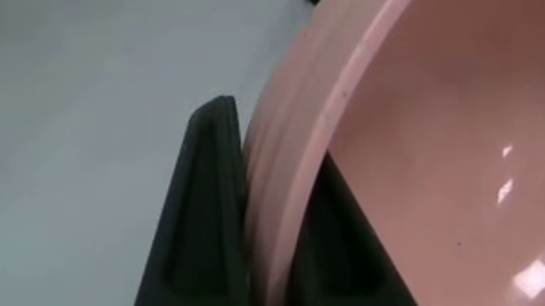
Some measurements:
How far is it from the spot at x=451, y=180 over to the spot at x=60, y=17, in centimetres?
18.4 cm.

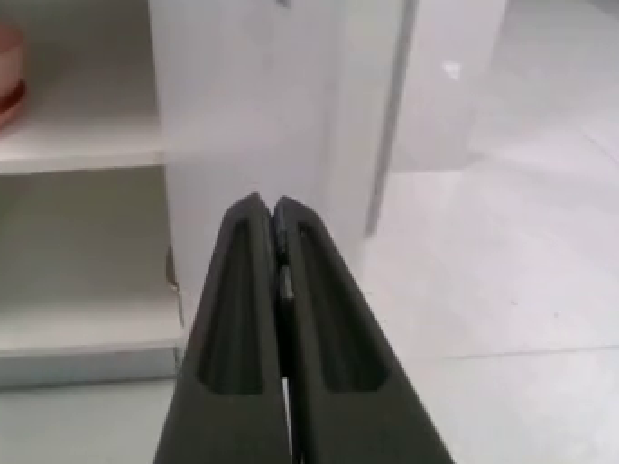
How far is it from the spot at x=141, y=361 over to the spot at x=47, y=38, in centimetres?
47.1 cm.

